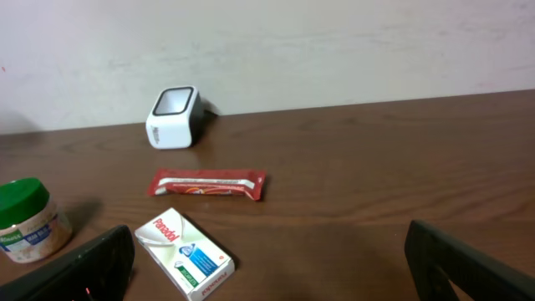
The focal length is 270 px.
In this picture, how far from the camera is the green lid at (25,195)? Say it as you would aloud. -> Thirty centimetres
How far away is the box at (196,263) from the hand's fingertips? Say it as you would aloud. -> Twenty centimetres
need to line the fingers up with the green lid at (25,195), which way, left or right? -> Left
